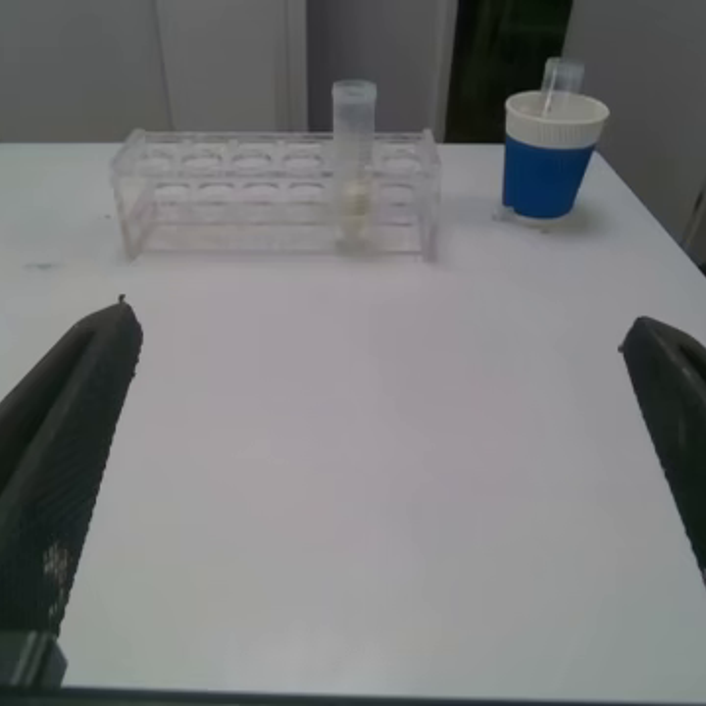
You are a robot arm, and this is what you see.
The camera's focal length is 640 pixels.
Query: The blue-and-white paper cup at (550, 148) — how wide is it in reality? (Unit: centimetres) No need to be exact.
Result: about 6 cm
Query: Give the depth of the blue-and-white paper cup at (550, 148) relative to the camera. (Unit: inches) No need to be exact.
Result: about 19 in
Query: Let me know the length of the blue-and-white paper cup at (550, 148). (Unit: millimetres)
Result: about 90 mm
